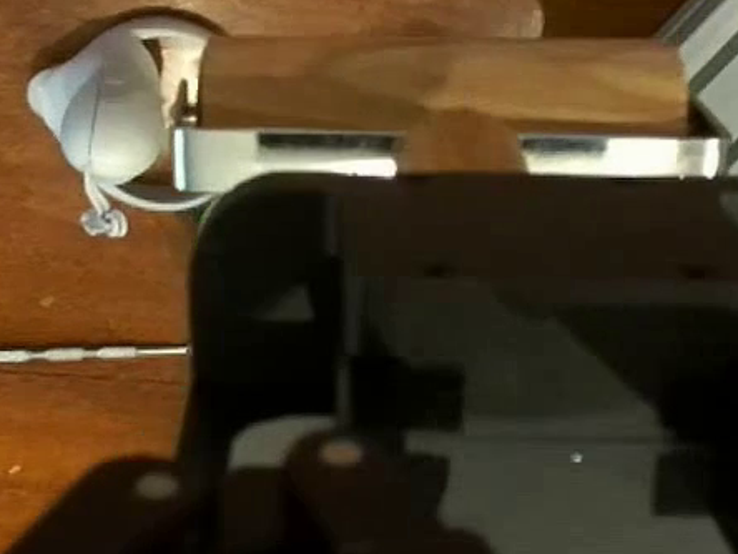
the surface at [168, 253]–the surface at [130, 316] distance:
0.040 meters.
nearest pick (the surface at [383, 526], the surface at [5, 493]):
The surface at [383, 526].
closer: the surface at [130, 316] or the surface at [597, 323]:
The surface at [597, 323].
